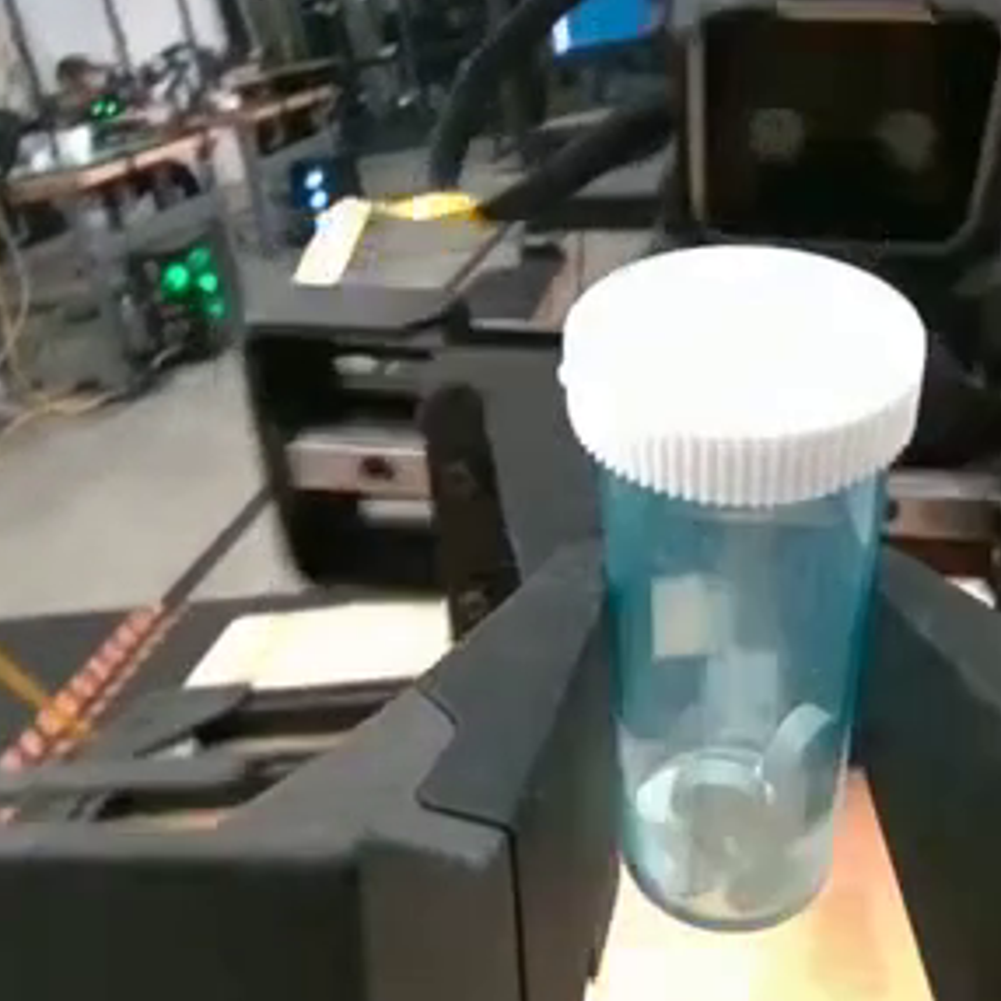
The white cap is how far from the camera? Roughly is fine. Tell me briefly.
The white cap has a depth from the camera of 0.08 m.
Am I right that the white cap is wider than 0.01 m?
yes
